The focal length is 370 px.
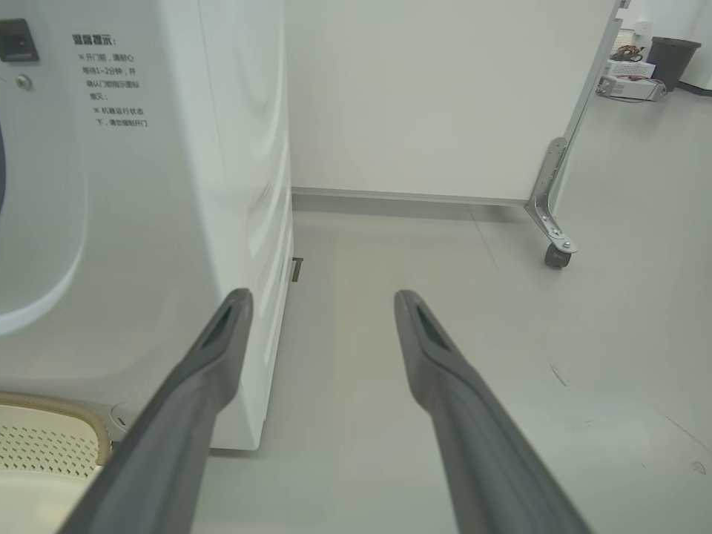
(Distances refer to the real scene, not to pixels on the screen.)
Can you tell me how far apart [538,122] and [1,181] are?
866mm

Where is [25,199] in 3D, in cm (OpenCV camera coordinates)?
(-22.4, -4.6, 21.8)

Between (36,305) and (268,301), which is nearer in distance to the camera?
(36,305)

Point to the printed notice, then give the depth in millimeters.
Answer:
[113, 81], 165 millimeters

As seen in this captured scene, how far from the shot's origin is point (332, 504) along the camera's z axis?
417 millimetres

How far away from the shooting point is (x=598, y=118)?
178.6 cm

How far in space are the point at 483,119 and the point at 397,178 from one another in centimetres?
20.8

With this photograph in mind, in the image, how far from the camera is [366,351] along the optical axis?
1.970 ft

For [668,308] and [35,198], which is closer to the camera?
[35,198]

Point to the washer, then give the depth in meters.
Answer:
[147, 223], 0.217 meters

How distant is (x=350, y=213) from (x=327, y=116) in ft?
0.86

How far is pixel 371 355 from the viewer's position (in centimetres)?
59.7

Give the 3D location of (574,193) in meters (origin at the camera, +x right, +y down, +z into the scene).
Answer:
(0.627, -0.214, 1.137)

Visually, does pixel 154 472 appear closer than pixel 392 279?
Yes

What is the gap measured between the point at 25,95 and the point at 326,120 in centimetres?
63.6

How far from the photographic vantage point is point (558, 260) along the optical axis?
82.7 centimetres

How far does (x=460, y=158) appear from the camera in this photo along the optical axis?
83.6cm

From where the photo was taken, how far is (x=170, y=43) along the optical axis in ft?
0.53

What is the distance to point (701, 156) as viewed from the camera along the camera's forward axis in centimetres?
148.2
